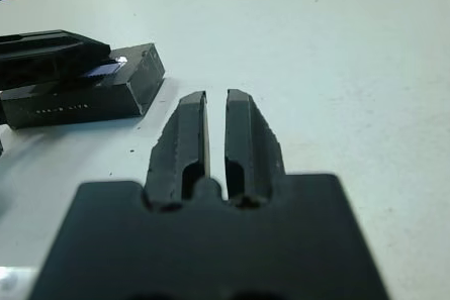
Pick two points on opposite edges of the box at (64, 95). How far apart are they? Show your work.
Physical size ≈ 12.3 cm
Endpoints: (3, 107), (163, 76)
Size in the image = √((163 - 3)² + (107 - 76)²) = 163 px
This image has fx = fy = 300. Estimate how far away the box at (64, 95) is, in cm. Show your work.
Distance = focal length · physical size / size in the image = 300 · 12.3 / 163 = 22.6 cm
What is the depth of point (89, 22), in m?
0.444
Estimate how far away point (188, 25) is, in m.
0.332
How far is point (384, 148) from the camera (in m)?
0.143
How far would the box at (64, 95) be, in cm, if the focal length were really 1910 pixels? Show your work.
Distance = focal length · physical size / size in the image = 1910 · 12.3 / 163 = 144.1 cm
